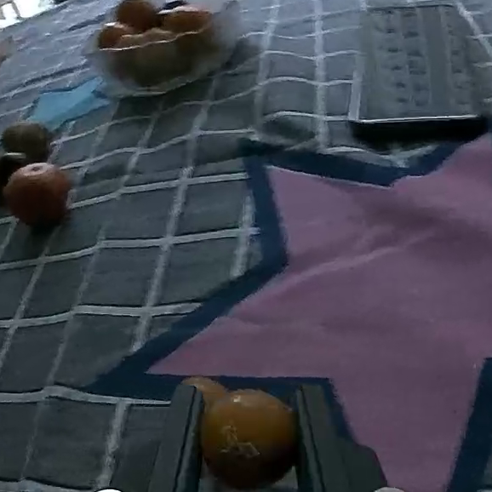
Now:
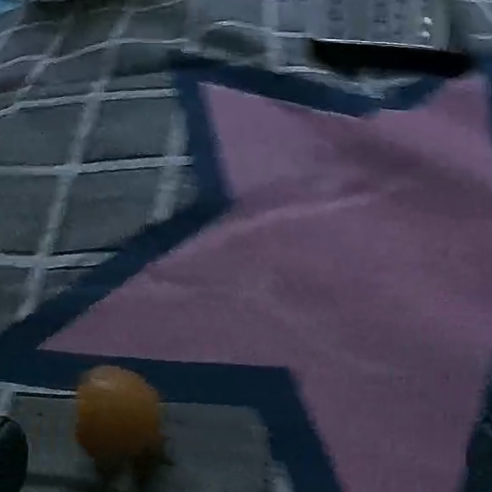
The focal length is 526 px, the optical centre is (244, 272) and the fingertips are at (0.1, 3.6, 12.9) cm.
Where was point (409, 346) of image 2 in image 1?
[420, 358]
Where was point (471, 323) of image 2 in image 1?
[468, 339]
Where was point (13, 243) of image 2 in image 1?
[125, 299]
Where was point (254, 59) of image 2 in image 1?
[307, 143]
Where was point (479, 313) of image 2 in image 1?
[475, 331]
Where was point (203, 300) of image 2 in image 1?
[268, 333]
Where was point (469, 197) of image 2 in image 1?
[474, 241]
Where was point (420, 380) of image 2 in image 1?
[427, 382]
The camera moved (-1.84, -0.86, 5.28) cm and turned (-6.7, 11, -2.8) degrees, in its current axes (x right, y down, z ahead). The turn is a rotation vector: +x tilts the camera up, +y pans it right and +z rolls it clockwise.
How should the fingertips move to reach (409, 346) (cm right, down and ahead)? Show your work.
In image 1: (420, 358)
Lens distortion: small
With the camera's turn undone = (420, 358) rotated by (6.7, -11, 2.8) degrees = (309, 299)
Shift in x = 309 - 409 = -100 px
Pixels from centre = 309 - 244 = 65 px
Depth = (focal length · move right - pixels from centre · move ahead) / shift = (526 · (-1.84) - 65 · 5.28) / (-100) = (-967.84 - 343.2) / (-100) = -1311.04 / (-100) = 13.1 cm
Right of the camera ≈ 4.3 cm
Down from the camera ≈ 1.9 cm
Offset = (right, down, depth) - fingertips = (4.3, 1.9, 13.1) - (0.1, 3.6, 12.9) = (4.2, -1.7, 0.2) cm
Would the fingertips close on that exact spot? maybe
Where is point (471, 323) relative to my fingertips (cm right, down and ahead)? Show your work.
In image 1: (468, 339)
Lens distortion: noticeable, but triangulation still works here
With the camera's turn undone = (468, 339) rotated by (6.7, -11, 2.8) degrees = (353, 283)
Shift in x = 353 - 471 = -118 px
Pixels from centre = 353 - 244 = 109 px
Depth = (focal length · move right - pixels from centre · move ahead) / shift = (526 · (-1.84) - 109 · 5.28) / (-118) = (-967.84 - 575.52) / (-118) = -1543.36 / (-118) = 13.1 cm
Right of the camera ≈ 6.1 cm
Down from the camera ≈ 1.4 cm
Offset = (right, down, depth) - fingertips = (6.1, 1.4, 13.1) - (0.1, 3.6, 12.9) = (6.0, -2.2, 0.2) cm
Would the fingertips close on that exact spot? no
